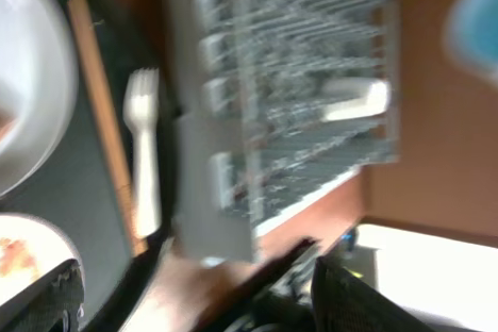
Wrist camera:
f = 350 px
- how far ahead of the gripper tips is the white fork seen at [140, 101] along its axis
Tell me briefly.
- 250 mm ahead.
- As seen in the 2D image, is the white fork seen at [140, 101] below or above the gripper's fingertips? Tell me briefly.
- In the 2D image, the white fork seen at [140, 101] is above the gripper's fingertips.
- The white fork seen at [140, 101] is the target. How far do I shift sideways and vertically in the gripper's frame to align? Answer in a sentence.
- Shift 57 mm to the left and 30 mm down.
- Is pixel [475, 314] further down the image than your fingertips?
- Yes.
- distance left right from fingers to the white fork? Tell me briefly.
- Roughly 57 mm to the left.
